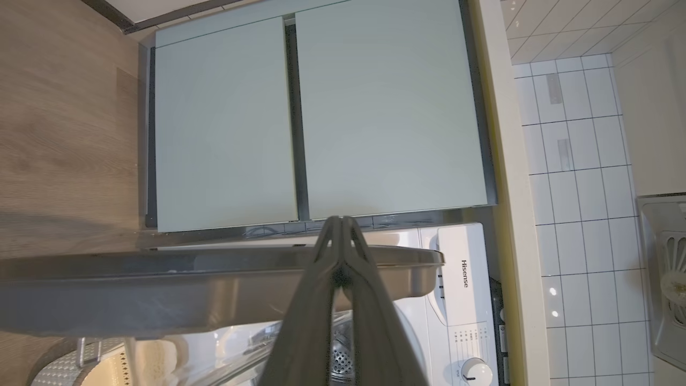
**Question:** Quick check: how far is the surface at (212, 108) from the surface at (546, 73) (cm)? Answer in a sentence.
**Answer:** Between the surface at (212, 108) and the surface at (546, 73), the distance is 112.9 cm.

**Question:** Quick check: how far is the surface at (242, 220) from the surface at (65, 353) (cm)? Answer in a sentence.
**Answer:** Between the surface at (242, 220) and the surface at (65, 353), the distance is 40.8 cm.

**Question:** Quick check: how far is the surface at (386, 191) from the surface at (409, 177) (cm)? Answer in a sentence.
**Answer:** Between the surface at (386, 191) and the surface at (409, 177), the distance is 5.4 cm.

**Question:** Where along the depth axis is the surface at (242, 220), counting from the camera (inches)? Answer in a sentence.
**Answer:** The surface at (242, 220) sits 23.3 in from the camera.

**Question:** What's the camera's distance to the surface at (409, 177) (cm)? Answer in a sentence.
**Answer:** Along the camera's viewing axis, the surface at (409, 177) is 53.3 cm out.

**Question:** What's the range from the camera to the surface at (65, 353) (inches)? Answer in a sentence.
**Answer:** Measured from the camera, the surface at (65, 353) is 18.1 in away.

